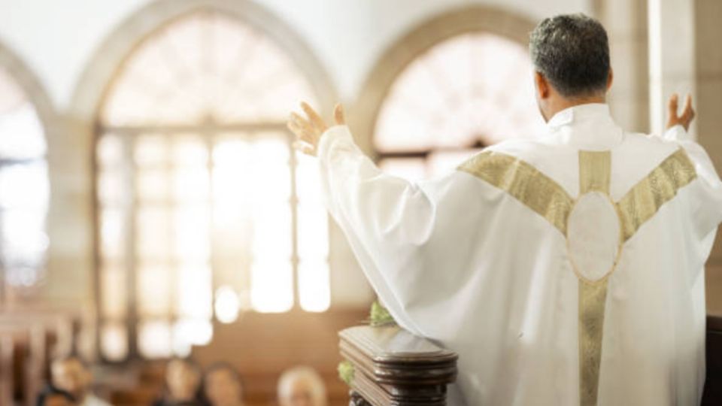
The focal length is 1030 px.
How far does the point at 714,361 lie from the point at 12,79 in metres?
10.6

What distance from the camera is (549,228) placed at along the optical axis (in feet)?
7.20

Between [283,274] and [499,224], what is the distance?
947 cm

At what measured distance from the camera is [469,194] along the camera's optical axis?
2.17m

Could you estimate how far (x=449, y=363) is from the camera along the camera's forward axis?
1.89 m

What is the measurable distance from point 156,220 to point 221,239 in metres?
0.78

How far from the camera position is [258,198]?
38.1 ft

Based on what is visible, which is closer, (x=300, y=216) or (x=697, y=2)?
(x=697, y=2)

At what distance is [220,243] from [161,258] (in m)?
0.72

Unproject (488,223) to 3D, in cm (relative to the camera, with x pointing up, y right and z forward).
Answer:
(-4, 27, 219)

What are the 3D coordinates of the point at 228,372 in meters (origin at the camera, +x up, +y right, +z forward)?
(-1.24, -0.97, 7.53)

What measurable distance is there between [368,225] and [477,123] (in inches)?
369

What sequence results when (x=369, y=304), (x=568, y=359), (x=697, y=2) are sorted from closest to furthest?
(x=568, y=359), (x=697, y=2), (x=369, y=304)

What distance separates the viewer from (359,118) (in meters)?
11.4

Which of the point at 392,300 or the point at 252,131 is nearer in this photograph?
the point at 392,300

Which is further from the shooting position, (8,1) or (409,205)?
(8,1)

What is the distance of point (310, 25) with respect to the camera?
11.4 m

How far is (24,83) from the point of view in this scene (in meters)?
11.7

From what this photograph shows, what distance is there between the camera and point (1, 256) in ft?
38.5

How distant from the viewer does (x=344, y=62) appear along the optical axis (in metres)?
11.4

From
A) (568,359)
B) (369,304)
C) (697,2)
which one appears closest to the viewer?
(568,359)

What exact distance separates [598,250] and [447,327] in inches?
14.3

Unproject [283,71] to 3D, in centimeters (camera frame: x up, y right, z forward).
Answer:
(148, -87, 1159)
